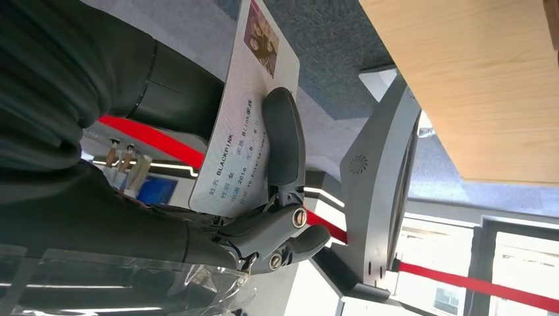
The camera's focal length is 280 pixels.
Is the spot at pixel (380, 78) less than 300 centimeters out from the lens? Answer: yes
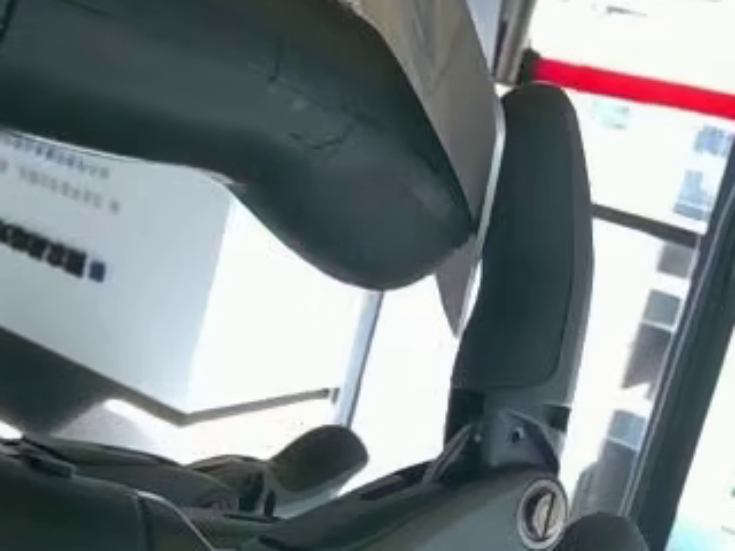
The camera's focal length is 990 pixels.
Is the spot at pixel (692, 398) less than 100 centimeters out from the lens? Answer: no
